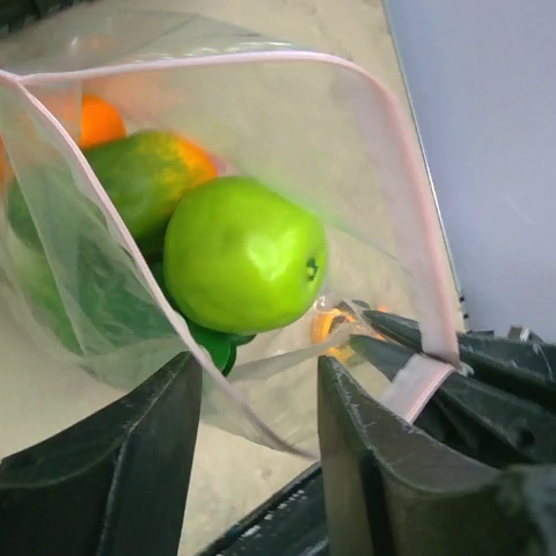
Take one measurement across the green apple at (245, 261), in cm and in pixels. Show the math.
Real span ≈ 7.6 cm
Edges: (171, 219), (315, 301)
Apparent span = √((315 - 171)² + (301 - 219)²) = 166 px
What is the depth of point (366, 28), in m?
0.714
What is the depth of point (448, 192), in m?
0.828
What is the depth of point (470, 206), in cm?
80.9
